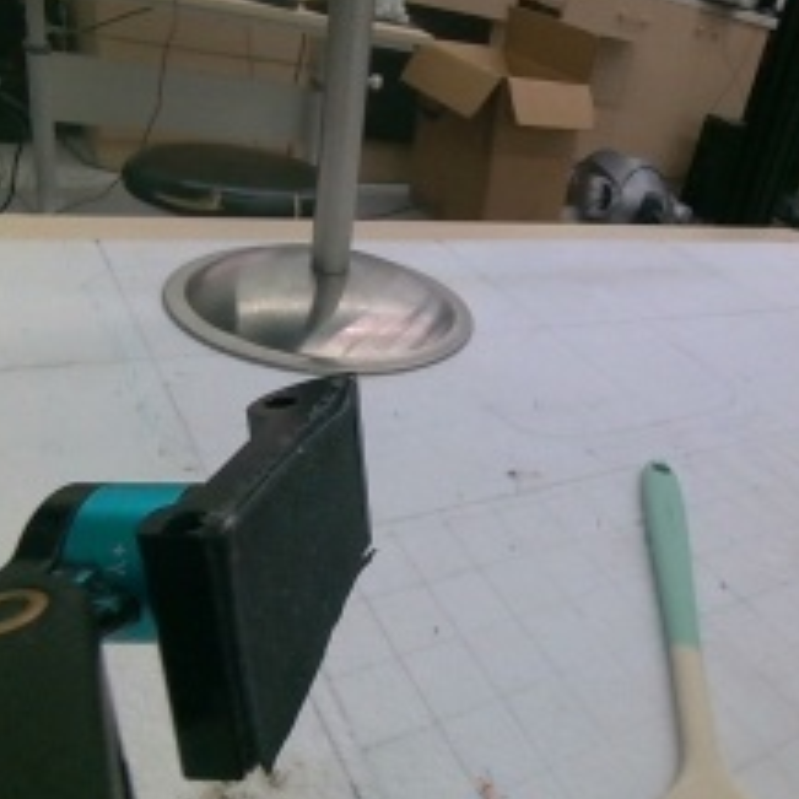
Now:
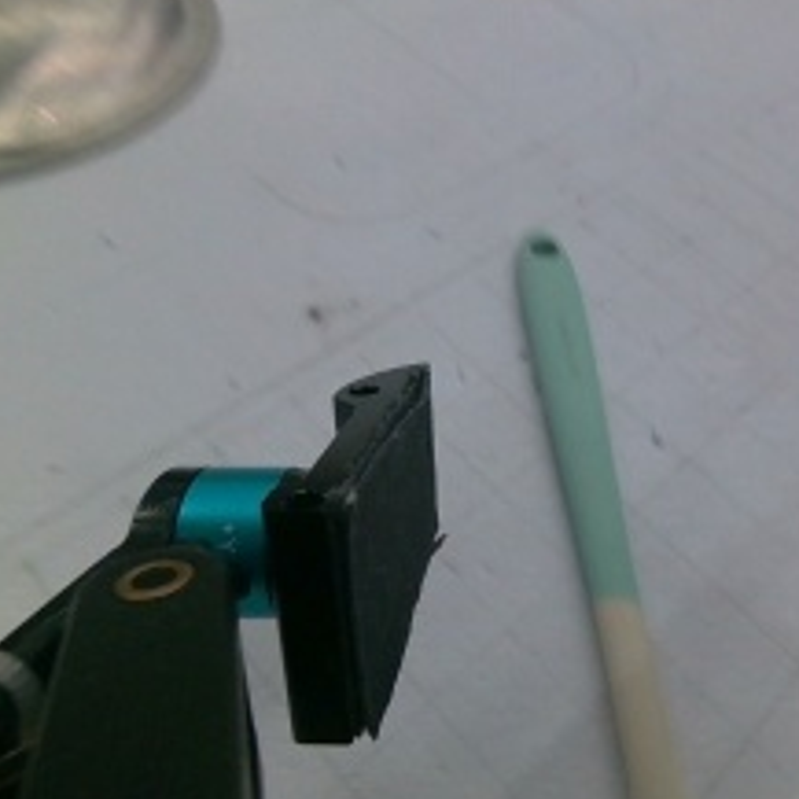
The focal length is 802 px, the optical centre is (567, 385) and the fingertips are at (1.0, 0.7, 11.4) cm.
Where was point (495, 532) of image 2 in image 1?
[610, 603]
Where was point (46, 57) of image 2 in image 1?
[366, 323]
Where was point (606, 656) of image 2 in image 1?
[675, 679]
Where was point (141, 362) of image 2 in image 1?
[405, 474]
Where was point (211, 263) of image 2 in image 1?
[451, 437]
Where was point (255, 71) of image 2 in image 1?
[491, 354]
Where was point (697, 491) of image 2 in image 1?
[748, 617]
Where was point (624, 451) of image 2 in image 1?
[700, 584]
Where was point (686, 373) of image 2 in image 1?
[748, 557]
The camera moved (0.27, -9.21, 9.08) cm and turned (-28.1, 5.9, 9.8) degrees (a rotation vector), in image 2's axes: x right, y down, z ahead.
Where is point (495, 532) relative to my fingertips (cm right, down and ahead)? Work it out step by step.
Match in image 1: (610, 603)
Lens distortion: small
Without the rotation = (610, 603) rotated by (28.1, -5.9, -9.8) degrees = (528, 200)
Shift in y = 200 − 532 = -332 px
Pixels from centre = 200 − 385 = -185 px
Depth = (focal length × move down − pixels from centre × move ahead) / shift = (802 × (-9.21) − (-185) × 9.08) / (-332) = (-7386.42 − (-1679.8)) / (-332) = -5706.62 / (-332) = 17.2 cm
Right of the camera = (x − centre x) × depth / focal length = (495 − 567) × 17.2 / 802 = -1.5 cm
Down from the camera = (y − centre y) × depth / focal length = (532 − 385) × 17.2 / 802 = 3.2 cm
Offset = (right, down, depth) − fingertips = (-1.5, 3.2, 17.2) − (1.0, 0.7, 11.4) = (-2.5, 2.5, 5.8) cm
Is that point where the fingertips would close? no
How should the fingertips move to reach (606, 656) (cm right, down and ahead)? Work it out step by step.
Match in image 1: (675, 679)
Lens distortion: small
Without the rotation = (675, 679) rotated by (28.1, -5.9, -9.8) degrees = (600, 259)
Shift in y = 259 − 656 = -397 px
Pixels from centre = 259 − 385 = -126 px
Depth = (focal length × move down − pixels from centre × move ahead) / shift = (802 × (-9.21) − (-126) × 9.08) / (-397) = (-7386.42 − (-1144.08)) / (-397) = -6242.34 / (-397) = 15.7 cm
Right of the camera = (x − centre x) × depth / focal length = (606 − 567) × 15.7 / 802 = 0.8 cm
Down from the camera = (y − centre y) × depth / focal length = (656 − 385) × 15.7 / 802 = 5.3 cm
Offset = (right, down, depth) − fingertips = (0.8, 5.3, 15.7) − (1.0, 0.7, 11.4) = (-0.2, 4.6, 4.3) cm
Is that point where the fingertips would close? no
